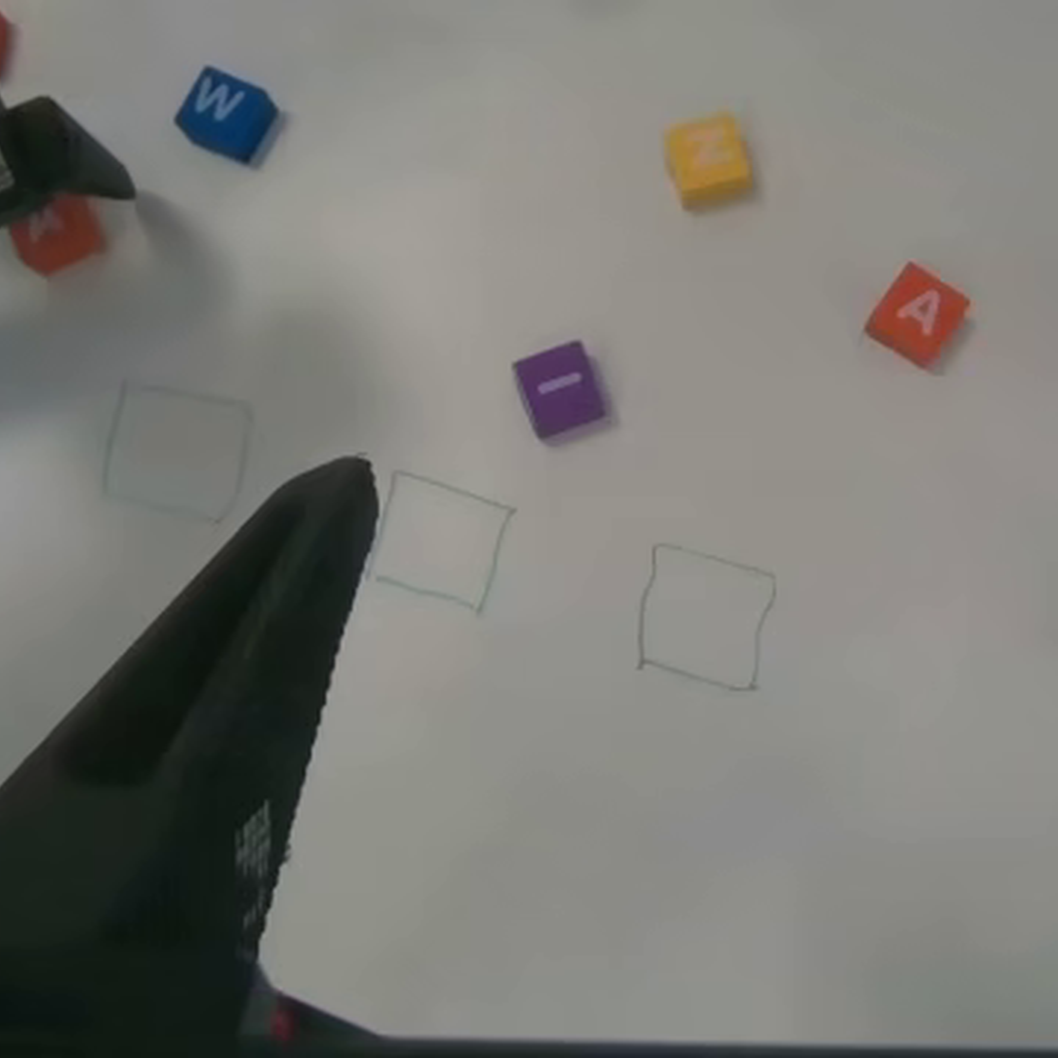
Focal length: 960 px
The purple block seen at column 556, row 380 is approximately 3.0 centimetres in width.
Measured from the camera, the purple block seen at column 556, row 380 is 37.8 centimetres away.
